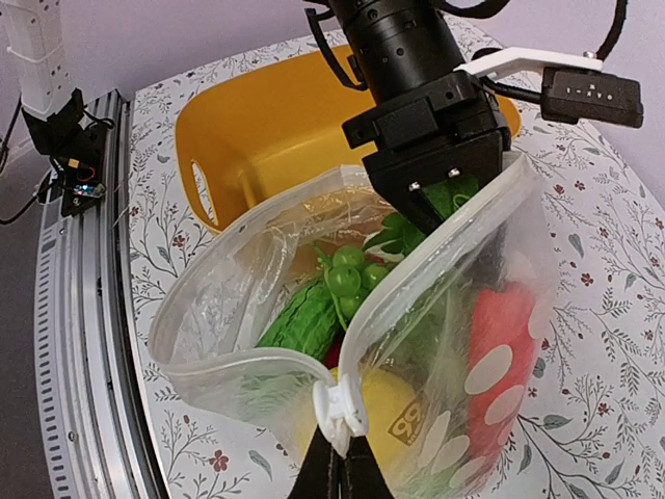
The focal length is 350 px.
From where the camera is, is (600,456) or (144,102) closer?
(600,456)

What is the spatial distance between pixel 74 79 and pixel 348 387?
2.503 feet

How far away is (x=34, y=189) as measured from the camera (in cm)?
44.6

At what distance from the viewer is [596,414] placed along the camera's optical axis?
9.89 inches

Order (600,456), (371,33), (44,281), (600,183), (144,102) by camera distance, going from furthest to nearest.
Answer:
(144,102) → (600,183) → (44,281) → (600,456) → (371,33)

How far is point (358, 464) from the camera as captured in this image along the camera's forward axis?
71mm

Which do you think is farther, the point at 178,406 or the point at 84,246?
the point at 84,246

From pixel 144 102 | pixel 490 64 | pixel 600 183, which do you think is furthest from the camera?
pixel 144 102

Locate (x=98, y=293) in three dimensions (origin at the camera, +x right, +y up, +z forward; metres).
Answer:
(-0.273, -0.053, 0.346)

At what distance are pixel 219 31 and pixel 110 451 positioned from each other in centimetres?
68.4

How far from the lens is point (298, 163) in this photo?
0.417 meters

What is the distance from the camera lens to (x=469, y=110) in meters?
0.145

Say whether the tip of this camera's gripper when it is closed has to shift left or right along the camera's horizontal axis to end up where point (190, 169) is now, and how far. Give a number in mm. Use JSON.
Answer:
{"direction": "left", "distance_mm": 130}

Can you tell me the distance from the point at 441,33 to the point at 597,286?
0.328 m

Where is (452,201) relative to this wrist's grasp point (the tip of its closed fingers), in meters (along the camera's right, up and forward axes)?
(0.058, 0.075, 0.076)

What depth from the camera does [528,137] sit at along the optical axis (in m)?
0.436

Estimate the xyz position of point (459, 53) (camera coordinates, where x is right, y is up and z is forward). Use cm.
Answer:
(6.6, 10.2, 15.9)

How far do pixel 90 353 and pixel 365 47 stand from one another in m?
0.383

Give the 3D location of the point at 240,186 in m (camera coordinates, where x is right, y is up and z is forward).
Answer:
(-0.108, 0.071, 0.398)

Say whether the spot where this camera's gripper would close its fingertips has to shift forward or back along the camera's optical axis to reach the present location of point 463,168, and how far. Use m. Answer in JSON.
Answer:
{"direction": "forward", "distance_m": 0.057}

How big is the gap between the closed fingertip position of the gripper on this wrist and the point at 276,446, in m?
0.213

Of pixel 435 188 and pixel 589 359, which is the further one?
pixel 589 359

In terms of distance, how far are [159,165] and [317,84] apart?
0.242m

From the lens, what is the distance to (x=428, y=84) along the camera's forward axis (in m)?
0.137

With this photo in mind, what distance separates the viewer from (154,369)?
302mm

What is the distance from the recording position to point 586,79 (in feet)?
0.391
